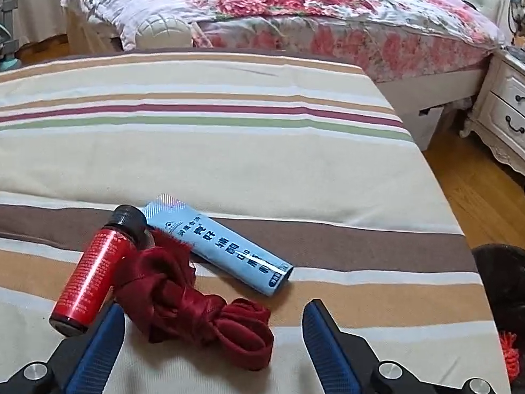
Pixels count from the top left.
If this photo were mirrored by mistake, on which side of the small red bottle located at (90, 274) would the light blue tube appear, left or right? left
To put a marker next to the small red bottle located at (90, 274) on the side nearest the light blue tube, should it go on the right or left of the small red bottle located at (90, 274) in the photo? right
